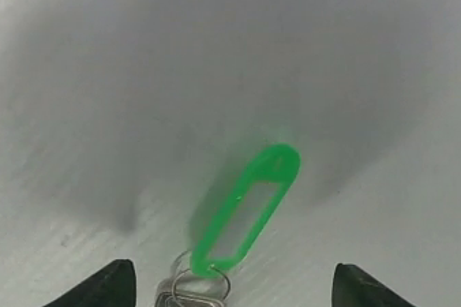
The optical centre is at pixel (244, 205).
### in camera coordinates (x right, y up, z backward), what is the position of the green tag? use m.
(0.006, 0.007, -0.161)

